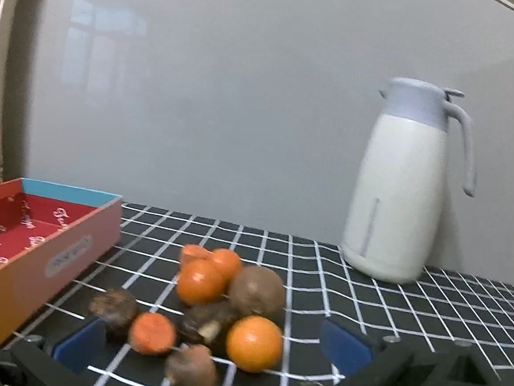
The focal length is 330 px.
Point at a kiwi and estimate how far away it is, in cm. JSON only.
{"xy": [256, 291], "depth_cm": 26.9}
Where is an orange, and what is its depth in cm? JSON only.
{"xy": [254, 342], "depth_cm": 21.4}
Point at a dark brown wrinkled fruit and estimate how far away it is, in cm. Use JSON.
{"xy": [115, 305], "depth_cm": 23.6}
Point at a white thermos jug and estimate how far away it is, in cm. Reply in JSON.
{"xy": [395, 211], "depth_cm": 36.9}
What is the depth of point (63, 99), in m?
0.584
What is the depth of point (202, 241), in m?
0.445
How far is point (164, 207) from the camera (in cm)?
59.8
